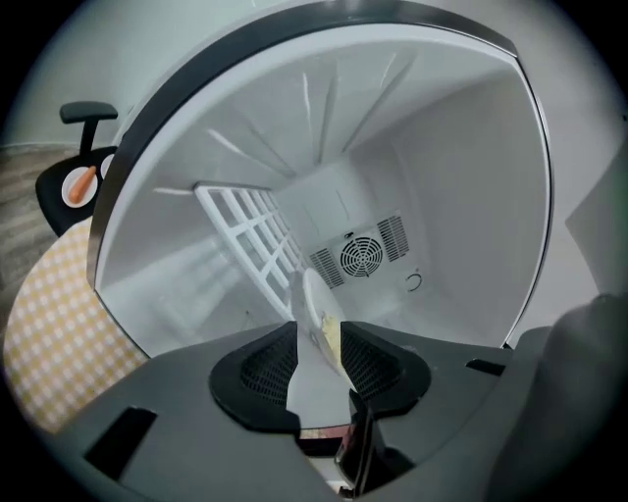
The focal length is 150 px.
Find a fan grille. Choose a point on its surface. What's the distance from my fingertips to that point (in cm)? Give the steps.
Where the fingertips would meet: at (329, 319), depth ≈ 11.0 cm
Fan grille: at (360, 257), depth ≈ 26.0 cm
Ahead = object depth - fingertip depth = 26.0 - 11.0 = 15.0 cm
Right of the fingertips ≈ 6.7 cm
Down from the fingertips ≈ -4.3 cm
Total distance = √(ahead² + right² + down²) = √(15.0² + 6.7² + (-4.3)²) = 17.0 cm
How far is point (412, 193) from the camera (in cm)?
22.0
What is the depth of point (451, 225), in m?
0.17
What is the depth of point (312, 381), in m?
0.25
